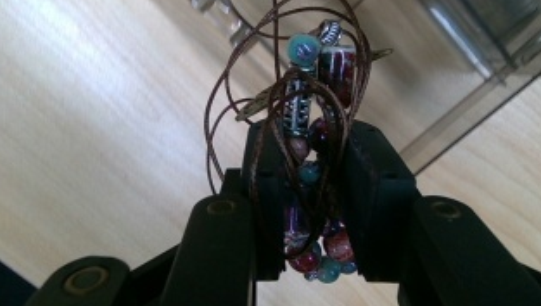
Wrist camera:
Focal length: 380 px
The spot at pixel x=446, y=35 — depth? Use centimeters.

20.8 centimeters

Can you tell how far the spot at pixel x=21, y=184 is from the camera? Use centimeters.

22.5 centimeters

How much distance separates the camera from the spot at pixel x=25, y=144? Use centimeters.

21.9 centimeters

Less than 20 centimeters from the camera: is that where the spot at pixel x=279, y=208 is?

Yes

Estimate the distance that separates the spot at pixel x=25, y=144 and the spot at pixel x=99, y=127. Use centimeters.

4.4 centimeters

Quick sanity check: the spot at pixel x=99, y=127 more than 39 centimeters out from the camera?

No

